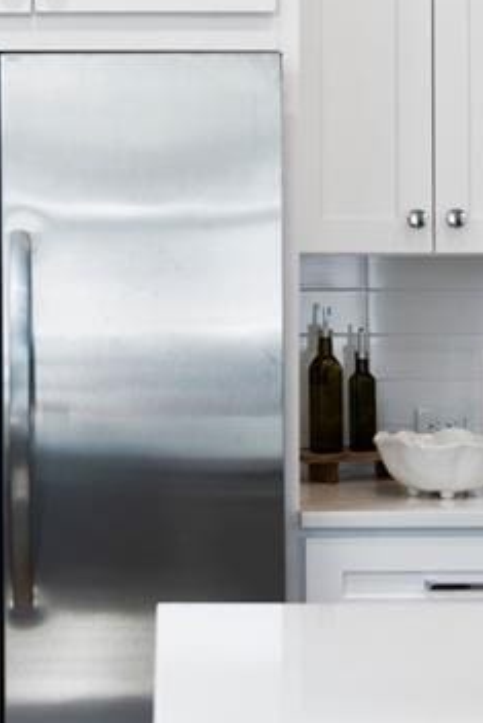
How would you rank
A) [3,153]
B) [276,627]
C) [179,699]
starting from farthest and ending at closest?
[3,153], [276,627], [179,699]

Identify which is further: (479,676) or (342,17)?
(342,17)

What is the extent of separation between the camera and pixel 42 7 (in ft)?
10.1

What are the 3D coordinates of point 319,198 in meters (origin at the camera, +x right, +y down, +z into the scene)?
(0.15, -0.32, 3.39)

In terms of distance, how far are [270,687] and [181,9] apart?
172cm

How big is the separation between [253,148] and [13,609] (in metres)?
0.90

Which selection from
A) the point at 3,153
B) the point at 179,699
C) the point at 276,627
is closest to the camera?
the point at 179,699

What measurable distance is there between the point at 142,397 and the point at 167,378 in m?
0.05

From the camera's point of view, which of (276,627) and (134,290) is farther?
(134,290)

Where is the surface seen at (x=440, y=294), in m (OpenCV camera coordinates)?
(0.44, -0.15, 3.76)

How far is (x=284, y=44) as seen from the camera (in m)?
3.10

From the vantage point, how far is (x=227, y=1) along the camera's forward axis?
3.08m

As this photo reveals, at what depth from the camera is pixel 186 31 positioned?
3095 mm

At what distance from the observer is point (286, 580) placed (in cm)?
305

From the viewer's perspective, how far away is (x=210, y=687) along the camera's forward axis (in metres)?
1.63

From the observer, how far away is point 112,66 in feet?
9.80

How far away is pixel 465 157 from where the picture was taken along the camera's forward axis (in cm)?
342

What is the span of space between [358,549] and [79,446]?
54 cm

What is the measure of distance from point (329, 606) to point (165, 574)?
91 cm

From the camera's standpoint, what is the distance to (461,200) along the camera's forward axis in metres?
3.42

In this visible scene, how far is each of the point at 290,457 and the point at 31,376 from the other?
492 mm

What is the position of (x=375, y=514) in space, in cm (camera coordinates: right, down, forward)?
(24, 27, 307)
